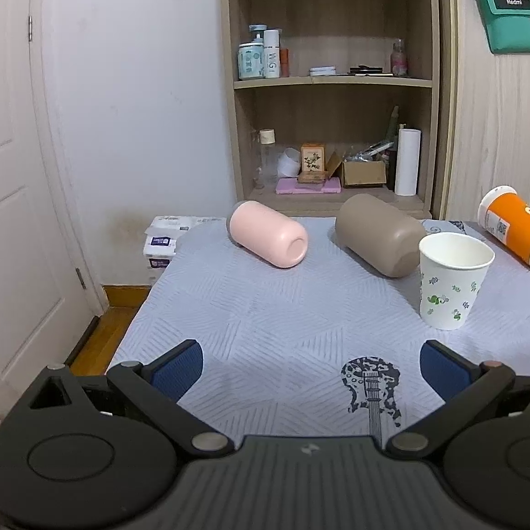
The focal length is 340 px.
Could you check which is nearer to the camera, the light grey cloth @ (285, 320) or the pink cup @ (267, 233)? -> The light grey cloth, I think.
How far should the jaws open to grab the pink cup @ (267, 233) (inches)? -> About 2.4 inches, judging by the image.
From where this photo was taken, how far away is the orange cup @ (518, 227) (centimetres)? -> Maybe 41.6 centimetres.
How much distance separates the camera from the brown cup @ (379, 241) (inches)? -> About 15.0 inches from the camera.
